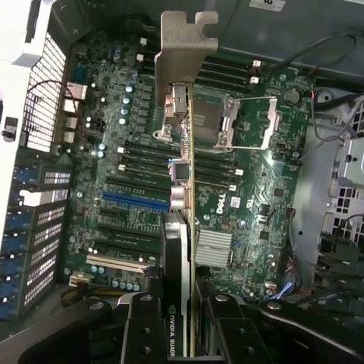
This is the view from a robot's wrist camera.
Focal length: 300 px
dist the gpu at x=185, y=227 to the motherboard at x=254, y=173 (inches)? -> 10.7 in
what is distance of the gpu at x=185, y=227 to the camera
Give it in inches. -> 5.5 in
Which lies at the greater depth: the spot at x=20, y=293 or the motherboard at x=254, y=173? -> The motherboard at x=254, y=173
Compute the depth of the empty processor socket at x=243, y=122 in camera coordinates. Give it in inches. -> 15.4 in
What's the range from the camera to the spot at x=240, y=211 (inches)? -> 15.4 in
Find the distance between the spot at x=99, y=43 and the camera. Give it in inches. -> 14.7 in
